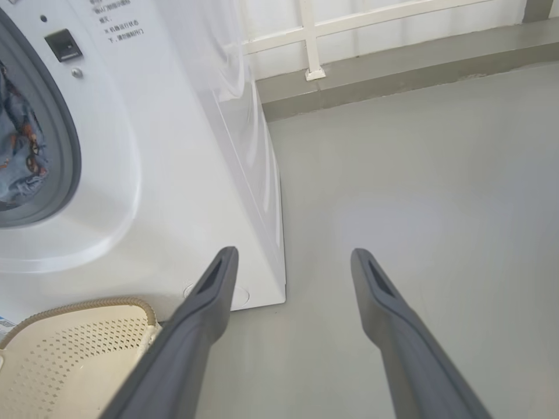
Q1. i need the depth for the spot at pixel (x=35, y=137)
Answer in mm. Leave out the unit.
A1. 311

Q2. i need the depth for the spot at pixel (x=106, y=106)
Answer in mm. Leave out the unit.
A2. 262

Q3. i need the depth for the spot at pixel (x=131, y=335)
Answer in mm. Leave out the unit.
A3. 486

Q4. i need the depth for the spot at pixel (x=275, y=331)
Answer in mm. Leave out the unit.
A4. 467

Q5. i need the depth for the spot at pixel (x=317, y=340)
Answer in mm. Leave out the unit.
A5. 438

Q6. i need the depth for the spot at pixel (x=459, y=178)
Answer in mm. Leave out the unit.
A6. 601

